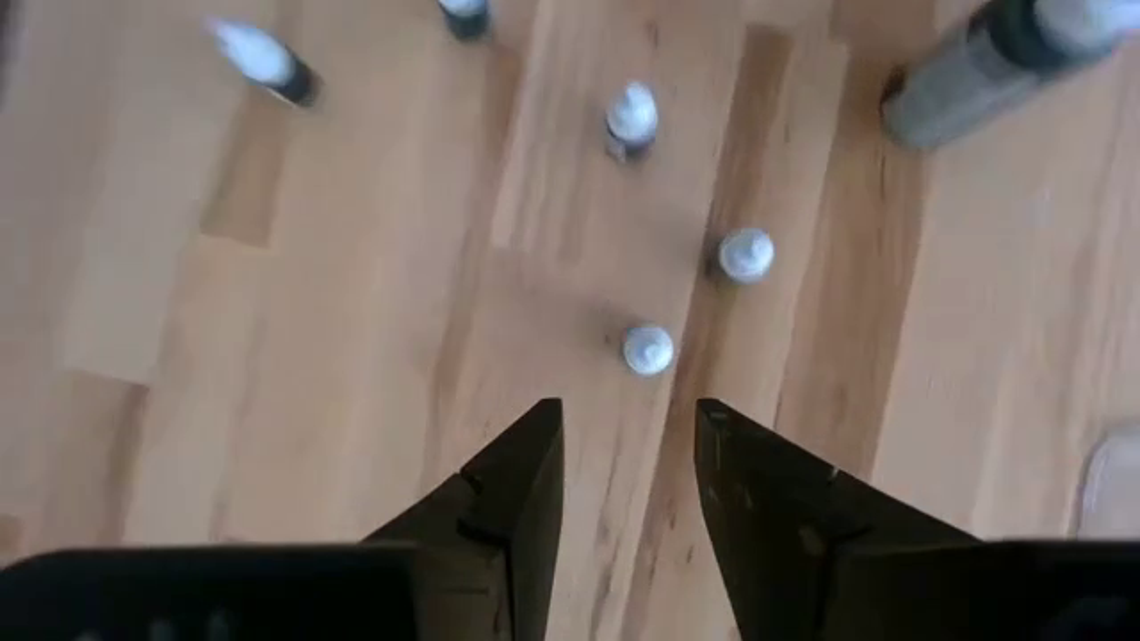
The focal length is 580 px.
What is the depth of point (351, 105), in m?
0.245
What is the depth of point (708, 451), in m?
0.094
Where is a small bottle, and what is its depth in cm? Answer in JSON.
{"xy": [262, 59], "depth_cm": 21.2}
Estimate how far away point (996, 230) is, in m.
0.236
